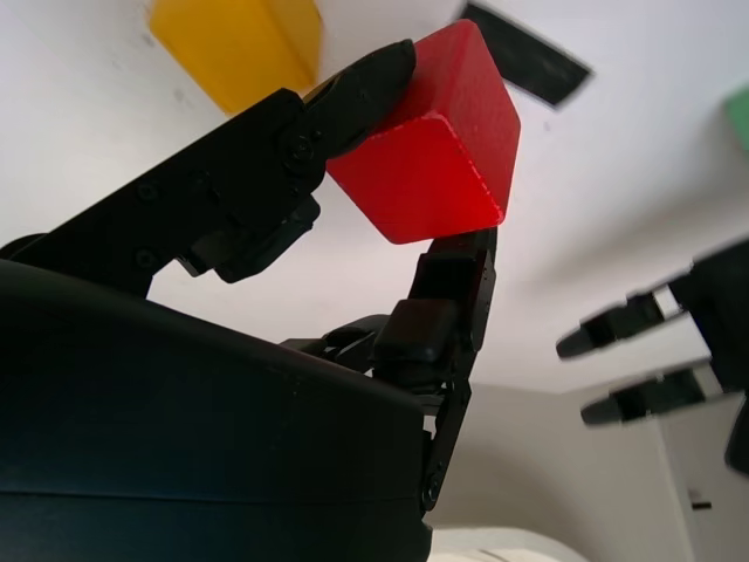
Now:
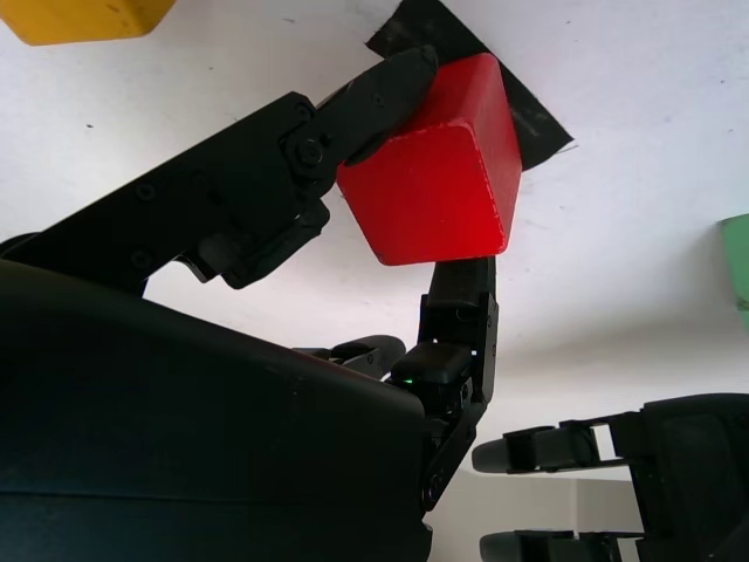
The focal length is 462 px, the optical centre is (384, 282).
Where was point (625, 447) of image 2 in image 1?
[684, 298]
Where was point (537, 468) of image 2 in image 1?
[616, 337]
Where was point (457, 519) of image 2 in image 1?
[542, 443]
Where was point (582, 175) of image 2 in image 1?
[604, 101]
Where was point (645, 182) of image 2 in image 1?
[654, 93]
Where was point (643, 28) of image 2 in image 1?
out of view
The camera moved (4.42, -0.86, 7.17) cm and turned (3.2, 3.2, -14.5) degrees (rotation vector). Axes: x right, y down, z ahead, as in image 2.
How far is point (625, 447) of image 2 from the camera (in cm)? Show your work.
Match in image 1: (684, 298)
Lens distortion: small
Corrected for the turn = (684, 298) rotated by (-3.2, -3.2, 14.5) degrees = (635, 392)
Parallax in y = 392 - 447 = -55 px
Pixels from centre = 392 - 282 = 110 px
Depth = (focal length · move down - pixels from centre · move ahead) / parallax = (462 · (-0.86) - 110 · 7.17) / (-55) = (-397.32 - 788.7) / (-55) = -1186.02 / (-55) = 21.6 cm
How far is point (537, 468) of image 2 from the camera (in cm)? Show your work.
Match in image 1: (616, 337)
Lens distortion: small
Corrected for the turn = (616, 337) rotated by (-3.2, -3.2, 14.5) degrees = (563, 414)
Parallax in y = 414 - 468 = -54 px
Pixels from centre = 414 - 282 = 132 px
Depth = (focal length · move down - pixels from centre · move ahead) / parallax = (462 · (-0.86) - 132 · 7.17) / (-54) = (-397.32 - 946.44) / (-54) = -1343.76 / (-54) = 24.9 cm
